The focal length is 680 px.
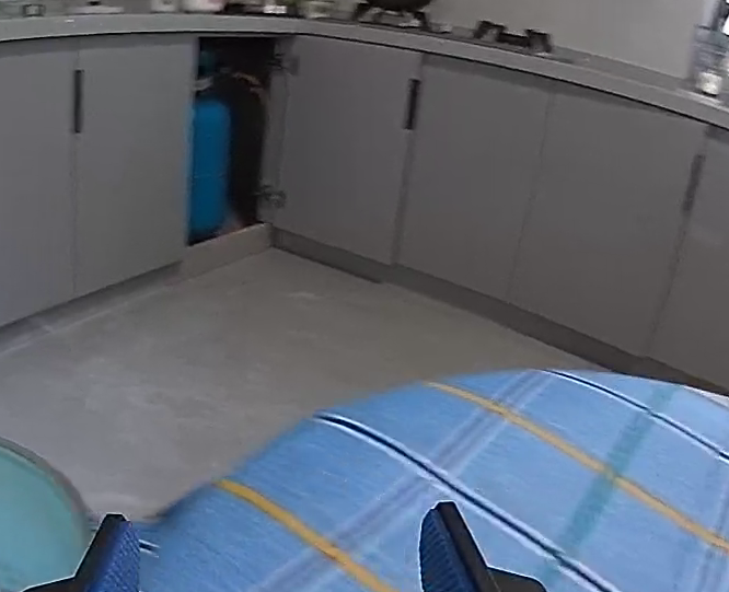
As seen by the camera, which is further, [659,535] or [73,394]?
[73,394]

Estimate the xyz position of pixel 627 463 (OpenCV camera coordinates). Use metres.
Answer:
(0.161, 0.097, 0.379)

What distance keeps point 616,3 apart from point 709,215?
0.90m

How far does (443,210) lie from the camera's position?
2.00 m

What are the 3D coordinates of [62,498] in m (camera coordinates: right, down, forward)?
(-0.148, 0.100, 0.301)

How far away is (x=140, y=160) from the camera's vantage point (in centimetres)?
167.9

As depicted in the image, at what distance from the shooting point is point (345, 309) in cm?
199.2

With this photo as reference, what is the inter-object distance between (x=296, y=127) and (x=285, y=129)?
4.6 cm

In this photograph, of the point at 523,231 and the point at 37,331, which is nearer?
the point at 37,331

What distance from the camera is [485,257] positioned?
1981 millimetres

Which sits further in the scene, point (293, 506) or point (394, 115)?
point (394, 115)

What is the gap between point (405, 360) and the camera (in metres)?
1.76

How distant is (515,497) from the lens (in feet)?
1.10

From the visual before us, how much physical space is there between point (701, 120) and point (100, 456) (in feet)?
5.29

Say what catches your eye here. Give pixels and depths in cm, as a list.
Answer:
- blue striped tablecloth (664, 513): 34.3 cm

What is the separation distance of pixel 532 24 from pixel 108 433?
191.4 centimetres

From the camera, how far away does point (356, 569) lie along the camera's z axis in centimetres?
27.3

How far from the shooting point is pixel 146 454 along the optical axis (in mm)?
1239
